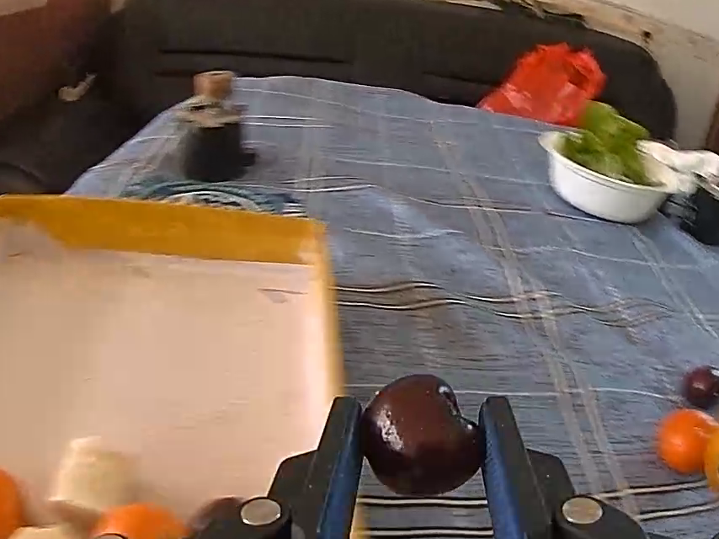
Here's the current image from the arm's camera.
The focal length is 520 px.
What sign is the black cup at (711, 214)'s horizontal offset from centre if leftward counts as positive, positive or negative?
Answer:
negative
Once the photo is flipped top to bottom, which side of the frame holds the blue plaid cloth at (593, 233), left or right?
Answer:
right
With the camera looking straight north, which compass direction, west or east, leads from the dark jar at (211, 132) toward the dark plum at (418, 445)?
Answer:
east
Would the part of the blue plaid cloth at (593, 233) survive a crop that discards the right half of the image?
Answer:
no
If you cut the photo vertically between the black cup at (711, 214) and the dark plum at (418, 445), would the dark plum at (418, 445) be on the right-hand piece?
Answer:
no
